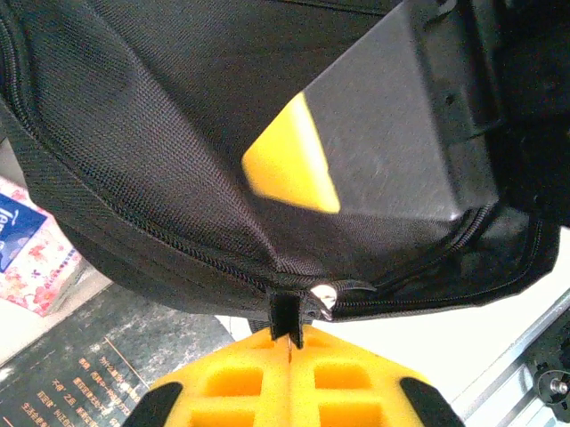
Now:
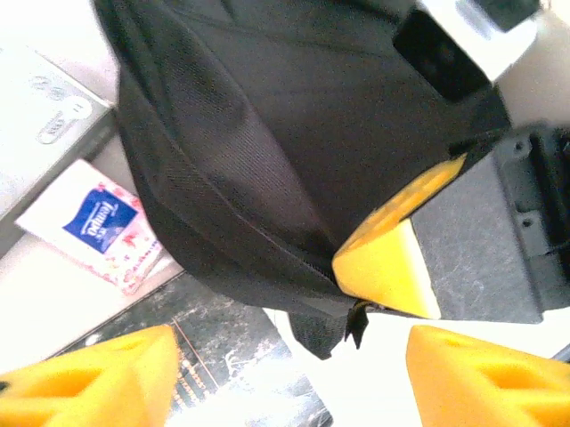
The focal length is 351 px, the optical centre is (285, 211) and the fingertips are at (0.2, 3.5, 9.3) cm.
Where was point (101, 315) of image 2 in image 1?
[13, 343]
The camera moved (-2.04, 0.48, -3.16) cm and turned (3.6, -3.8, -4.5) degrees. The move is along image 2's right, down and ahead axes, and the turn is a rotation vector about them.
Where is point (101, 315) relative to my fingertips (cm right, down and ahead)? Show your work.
Same point in image 1: (13, 343)
Lens distortion: small
Corrected for the turn = (13, 343) rotated by (-3.6, 3.8, 4.5) degrees = (33, 341)
Shift in x = 33 - 101 = -68 px
Pixels from centre = 33 - 285 = -252 px
Depth = (focal length × move right - pixels from centre × move ahead) / shift = (351 × (-2.04) - (-252) × (-3.16)) / (-68) = (-716.04 - 796.32) / (-68) = -1512.36 / (-68) = 22.2 cm
Right of the camera ≈ -11.8 cm
Down from the camera ≈ 6.7 cm
Offset = (right, down, depth) - fingertips = (-11.8, 6.7, 22.2) - (0.2, 3.5, 9.3) = (-12.0, 3.2, 12.9) cm
Is that point where the fingertips would close? no
